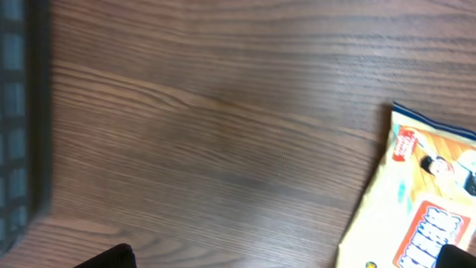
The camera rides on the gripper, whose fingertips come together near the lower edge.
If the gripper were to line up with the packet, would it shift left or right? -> Should be right.
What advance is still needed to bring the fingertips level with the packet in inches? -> 5.6 in forward.
